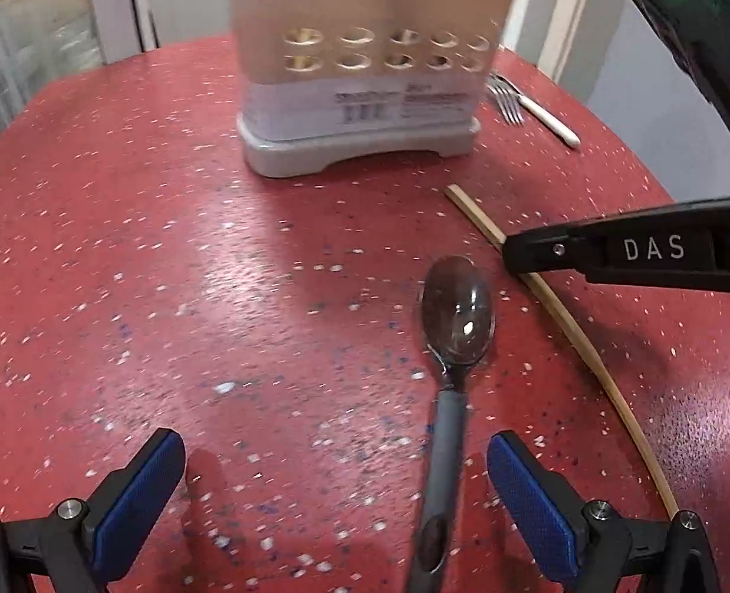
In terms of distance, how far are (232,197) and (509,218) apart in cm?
15.5

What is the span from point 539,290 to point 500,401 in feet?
0.205

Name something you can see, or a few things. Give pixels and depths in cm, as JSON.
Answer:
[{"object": "table", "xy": [95, 255], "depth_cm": 15.3}]

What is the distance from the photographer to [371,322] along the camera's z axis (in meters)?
0.146

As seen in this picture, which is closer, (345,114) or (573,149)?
(345,114)

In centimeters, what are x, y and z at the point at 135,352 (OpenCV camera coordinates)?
(-9.4, 2.1, 12.7)

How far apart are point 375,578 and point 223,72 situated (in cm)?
40.9

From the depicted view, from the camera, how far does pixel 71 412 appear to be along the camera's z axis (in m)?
0.107

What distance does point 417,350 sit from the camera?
0.141 meters

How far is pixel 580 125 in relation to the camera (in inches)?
12.20

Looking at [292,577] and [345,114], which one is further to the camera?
[345,114]

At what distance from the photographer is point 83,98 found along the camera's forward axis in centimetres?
28.8

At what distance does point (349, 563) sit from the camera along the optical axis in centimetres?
9.3

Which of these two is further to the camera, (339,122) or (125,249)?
(339,122)

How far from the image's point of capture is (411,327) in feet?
0.481

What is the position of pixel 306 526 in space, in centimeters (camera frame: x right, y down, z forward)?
(-1.8, 7.4, 9.9)

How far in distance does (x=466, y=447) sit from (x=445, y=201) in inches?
5.18

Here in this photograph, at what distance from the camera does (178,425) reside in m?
0.113
